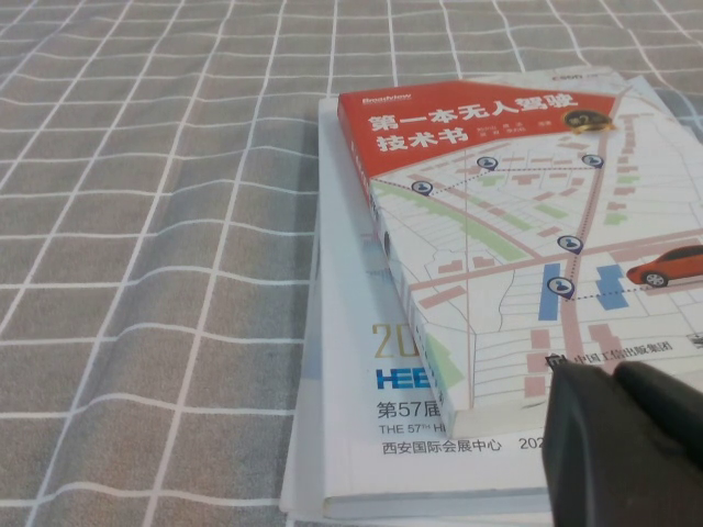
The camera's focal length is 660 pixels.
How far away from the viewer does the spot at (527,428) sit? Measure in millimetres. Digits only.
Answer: 233
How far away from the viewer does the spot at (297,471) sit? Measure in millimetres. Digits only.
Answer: 242
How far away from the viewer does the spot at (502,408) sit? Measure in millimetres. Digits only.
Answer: 225
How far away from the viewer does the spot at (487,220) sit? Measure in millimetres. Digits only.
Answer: 299
